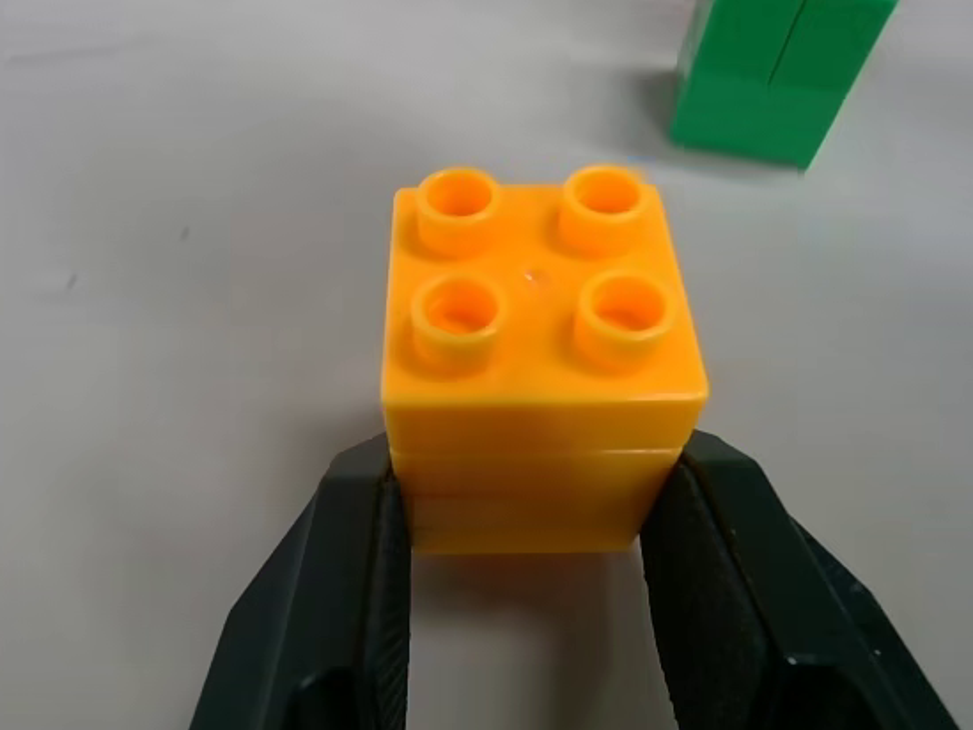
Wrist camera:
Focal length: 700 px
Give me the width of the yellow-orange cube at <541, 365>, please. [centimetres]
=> 3.4 centimetres.
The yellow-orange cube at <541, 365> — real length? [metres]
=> 0.048 metres.
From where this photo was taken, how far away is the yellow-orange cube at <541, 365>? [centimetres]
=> 7.3 centimetres.
